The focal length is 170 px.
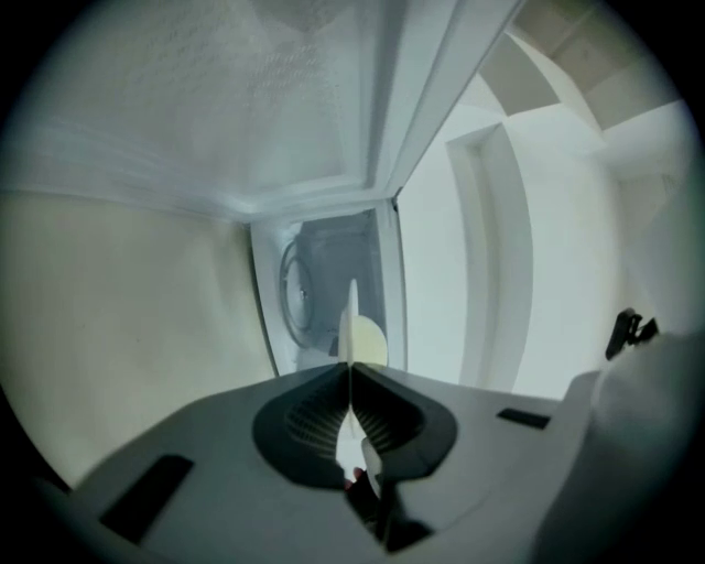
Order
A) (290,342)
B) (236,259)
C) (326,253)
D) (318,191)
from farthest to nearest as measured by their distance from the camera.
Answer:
(326,253)
(290,342)
(236,259)
(318,191)

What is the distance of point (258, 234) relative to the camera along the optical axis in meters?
0.25

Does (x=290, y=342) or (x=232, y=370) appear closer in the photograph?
(x=232, y=370)

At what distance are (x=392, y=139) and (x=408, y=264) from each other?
0.45 metres

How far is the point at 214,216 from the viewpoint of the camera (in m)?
0.18

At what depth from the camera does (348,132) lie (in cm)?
9.9

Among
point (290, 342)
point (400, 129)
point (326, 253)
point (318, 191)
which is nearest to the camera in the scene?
point (400, 129)

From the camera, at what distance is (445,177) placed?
47.7cm

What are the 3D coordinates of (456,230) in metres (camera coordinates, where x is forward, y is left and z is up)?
(0.496, -0.350, 0.172)

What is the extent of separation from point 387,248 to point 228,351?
0.911 ft

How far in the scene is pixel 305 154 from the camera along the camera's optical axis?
4.87 inches

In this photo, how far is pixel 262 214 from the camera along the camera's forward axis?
0.23 meters

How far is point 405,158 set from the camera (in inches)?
4.58

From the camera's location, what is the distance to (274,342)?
0.918ft

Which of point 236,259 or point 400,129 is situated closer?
point 400,129

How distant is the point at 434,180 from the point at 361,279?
421 millimetres

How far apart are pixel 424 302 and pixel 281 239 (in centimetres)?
46.5

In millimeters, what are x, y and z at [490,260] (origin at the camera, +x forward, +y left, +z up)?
(501, -501, 76)

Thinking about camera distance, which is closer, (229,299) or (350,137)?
(350,137)

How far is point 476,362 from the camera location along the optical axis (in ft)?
1.80

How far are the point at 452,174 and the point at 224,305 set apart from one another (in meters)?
0.72

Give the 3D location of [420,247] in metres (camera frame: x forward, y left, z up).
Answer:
(0.507, -0.216, 0.110)

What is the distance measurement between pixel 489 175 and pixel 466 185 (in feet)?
0.40
